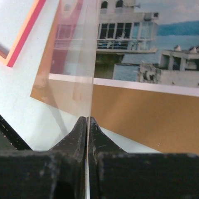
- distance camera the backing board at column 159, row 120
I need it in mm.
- About 345mm.
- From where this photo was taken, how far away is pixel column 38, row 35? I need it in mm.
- That's 466mm.
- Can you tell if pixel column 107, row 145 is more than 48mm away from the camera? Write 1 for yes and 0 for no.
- 1
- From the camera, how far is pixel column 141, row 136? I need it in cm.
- Pixel column 141, row 136 sits about 35cm away.
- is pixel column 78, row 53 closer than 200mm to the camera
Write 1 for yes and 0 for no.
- 0
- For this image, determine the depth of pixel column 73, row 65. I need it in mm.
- It's about 422mm away.
